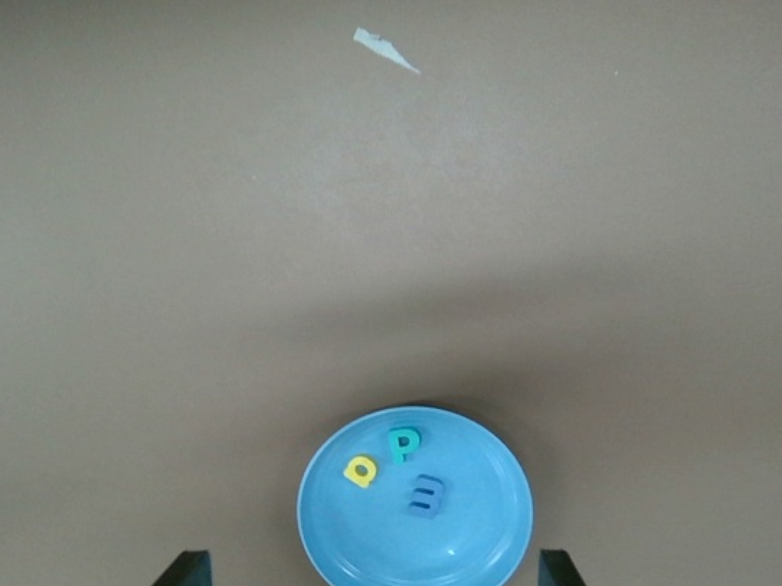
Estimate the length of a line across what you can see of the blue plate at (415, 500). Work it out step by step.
Real size ≈ 19.6 cm
Edge pixels: (298, 511), (532, 511)
Size in pixels = 532 - 298 = 234 px
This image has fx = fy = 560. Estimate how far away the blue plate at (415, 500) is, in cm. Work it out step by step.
Depth = focal length × real size / size in pixels = 560 × 19.6 / 234 = 46.9 cm
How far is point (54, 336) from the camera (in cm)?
46.3
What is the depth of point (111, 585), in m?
0.517
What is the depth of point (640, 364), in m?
0.460
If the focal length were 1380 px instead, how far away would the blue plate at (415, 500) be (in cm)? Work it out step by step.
Depth = focal length × real size / size in pixels = 1380 × 19.6 / 234 = 115.6 cm
